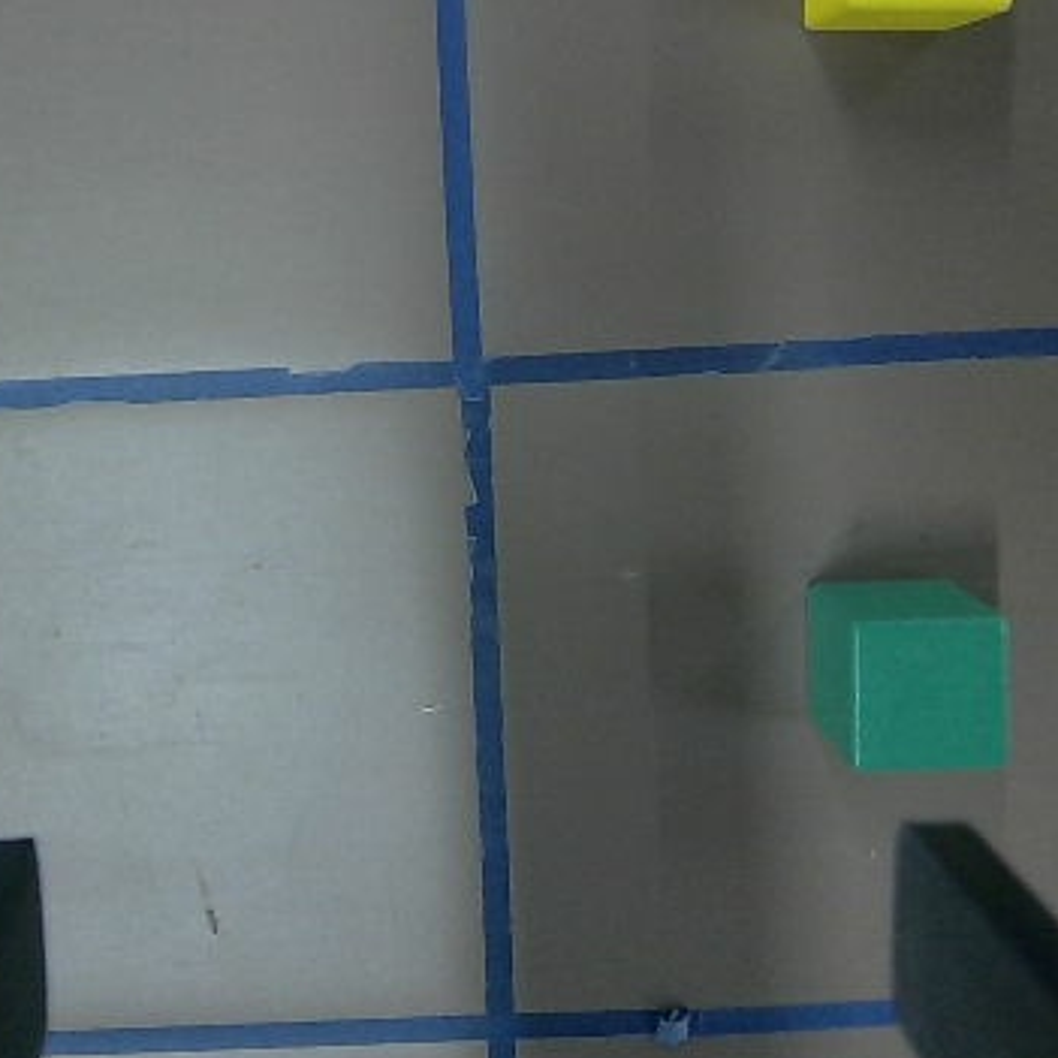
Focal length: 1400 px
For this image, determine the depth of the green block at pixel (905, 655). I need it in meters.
0.437 m
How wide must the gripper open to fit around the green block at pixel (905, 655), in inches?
2.4 in
